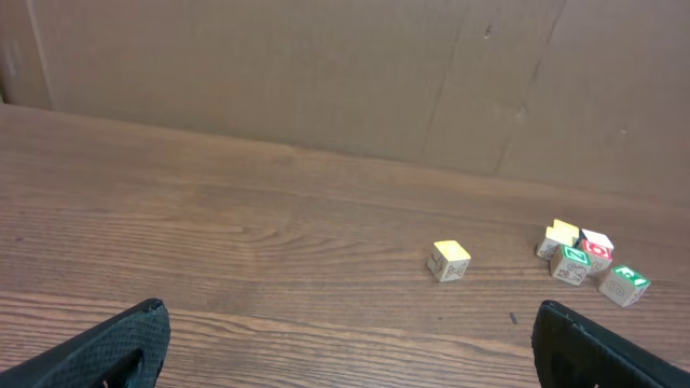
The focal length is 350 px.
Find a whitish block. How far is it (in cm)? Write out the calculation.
Location: (571, 264)
Opposite edges: (564, 280), (576, 249)
Span in pixels = √((576 − 564)² + (280 − 249)²) = 33 px
Physical span ≈ 3.8 cm
Distance from the camera = focal length × physical span / span in pixels = 350 × 3.8 / 33 = 40.3 cm
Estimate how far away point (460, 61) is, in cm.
54.7
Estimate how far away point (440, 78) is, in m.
0.559
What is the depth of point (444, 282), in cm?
36.7
